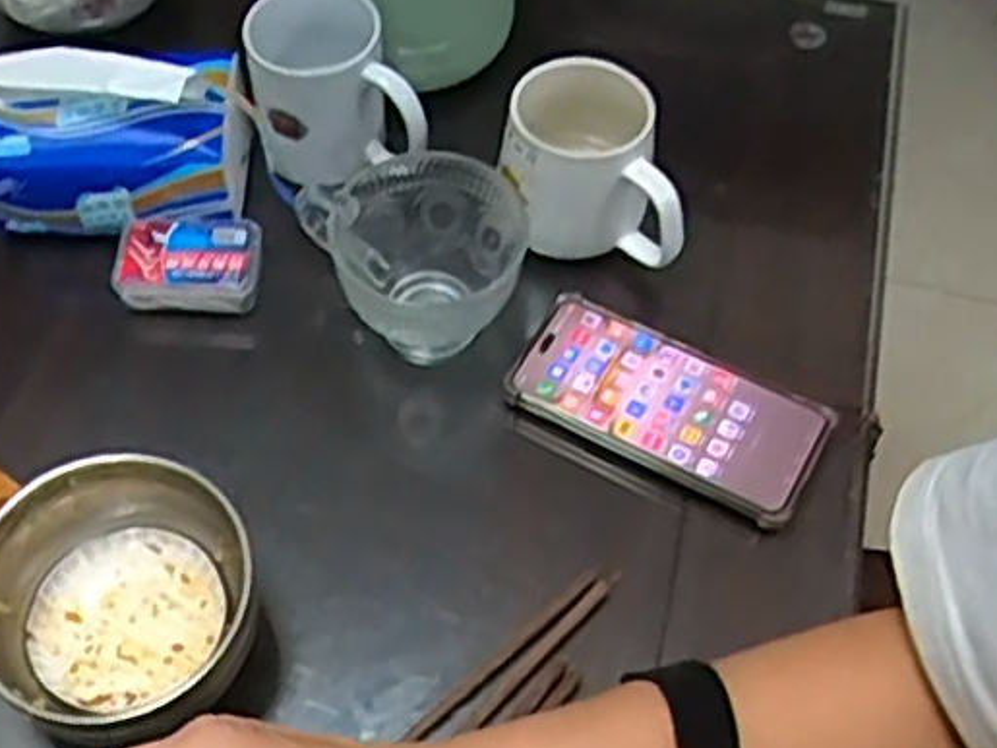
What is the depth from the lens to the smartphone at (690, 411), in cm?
66.7
